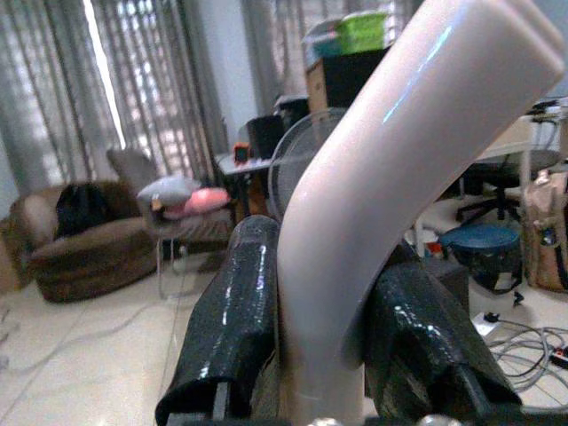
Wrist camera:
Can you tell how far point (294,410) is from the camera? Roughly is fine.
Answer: About 3in.
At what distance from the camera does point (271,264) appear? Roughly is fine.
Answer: About 3in.
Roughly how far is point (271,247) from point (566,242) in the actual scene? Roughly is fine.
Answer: About 58in.
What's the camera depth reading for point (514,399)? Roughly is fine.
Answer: About 2in.
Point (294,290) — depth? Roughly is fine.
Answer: About 3in.
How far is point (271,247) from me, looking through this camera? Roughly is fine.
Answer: About 3in.
